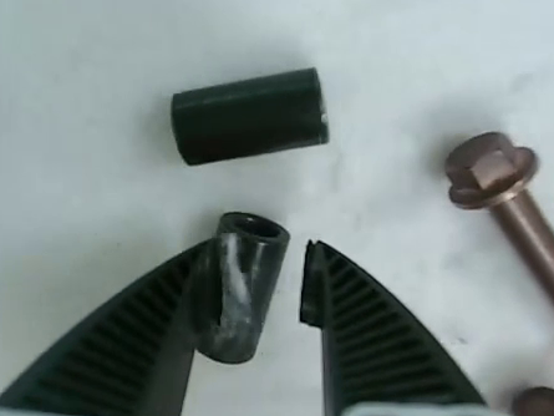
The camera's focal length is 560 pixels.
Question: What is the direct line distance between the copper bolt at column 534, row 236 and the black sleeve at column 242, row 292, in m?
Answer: 0.072 m

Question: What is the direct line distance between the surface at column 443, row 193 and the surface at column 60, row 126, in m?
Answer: 0.104 m

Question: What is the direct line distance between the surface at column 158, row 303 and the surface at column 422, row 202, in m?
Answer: 0.074 m

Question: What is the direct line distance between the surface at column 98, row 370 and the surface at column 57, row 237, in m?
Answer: 0.073 m

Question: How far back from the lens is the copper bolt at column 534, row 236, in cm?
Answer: 14.0 cm

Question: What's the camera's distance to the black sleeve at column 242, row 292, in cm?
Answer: 13.4 cm

